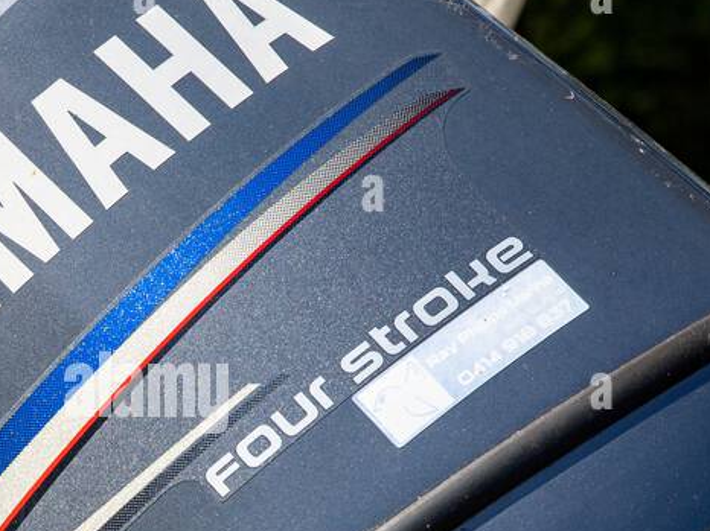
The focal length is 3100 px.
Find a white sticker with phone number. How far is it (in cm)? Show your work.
Position in the image: (468, 353)
Endpoints: (372, 420), (564, 283)
Apparent size = √((564 − 372)² + (420 − 283)²) = 236 px
Actual size ≈ 10.4 cm
Depth = focal length × actual size / apparent size = 3100 × 10.4 / 236 = 136.6 cm
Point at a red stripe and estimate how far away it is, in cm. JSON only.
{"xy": [165, 344], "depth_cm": 138.3}
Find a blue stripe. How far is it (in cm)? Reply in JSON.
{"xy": [121, 329], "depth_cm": 138.6}
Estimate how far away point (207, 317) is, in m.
1.39
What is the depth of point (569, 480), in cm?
133.8
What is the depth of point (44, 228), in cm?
141.5
